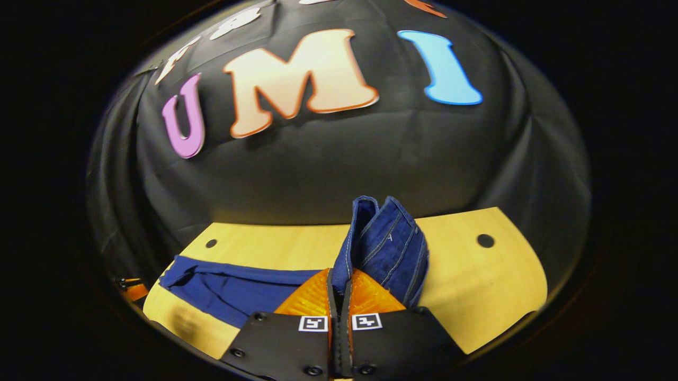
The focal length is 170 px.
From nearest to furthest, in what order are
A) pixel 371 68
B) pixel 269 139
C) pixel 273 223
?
pixel 371 68 → pixel 269 139 → pixel 273 223

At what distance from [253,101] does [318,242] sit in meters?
0.410

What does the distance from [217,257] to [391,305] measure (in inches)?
18.21

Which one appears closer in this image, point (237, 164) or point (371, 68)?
point (371, 68)

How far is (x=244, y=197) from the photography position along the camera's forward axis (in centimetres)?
44.5

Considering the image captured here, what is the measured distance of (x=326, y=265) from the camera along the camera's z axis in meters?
0.296

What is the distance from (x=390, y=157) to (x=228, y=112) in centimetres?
43.6

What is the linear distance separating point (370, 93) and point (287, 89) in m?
0.182

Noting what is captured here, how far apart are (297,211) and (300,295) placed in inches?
14.19

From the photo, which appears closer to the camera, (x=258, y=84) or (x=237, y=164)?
(x=258, y=84)

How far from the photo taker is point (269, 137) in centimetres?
35.6

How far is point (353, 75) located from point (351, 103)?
75 millimetres

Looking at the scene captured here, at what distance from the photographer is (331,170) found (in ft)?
1.262

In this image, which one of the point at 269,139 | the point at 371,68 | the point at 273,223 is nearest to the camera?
the point at 371,68

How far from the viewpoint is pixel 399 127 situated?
324 millimetres

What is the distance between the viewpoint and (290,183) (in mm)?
409

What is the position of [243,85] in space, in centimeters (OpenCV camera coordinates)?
(-24.5, -31.2, 28.9)

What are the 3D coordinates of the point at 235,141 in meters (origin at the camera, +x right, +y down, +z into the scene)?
(-0.273, -0.158, 0.362)

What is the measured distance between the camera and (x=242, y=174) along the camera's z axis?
1.346 ft

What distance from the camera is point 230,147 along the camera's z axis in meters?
0.374

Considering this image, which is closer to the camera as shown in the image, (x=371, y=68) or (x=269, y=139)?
(x=371, y=68)

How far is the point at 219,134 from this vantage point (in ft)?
1.156

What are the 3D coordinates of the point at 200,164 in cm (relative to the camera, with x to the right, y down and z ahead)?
(-45.7, -11.1, 40.5)
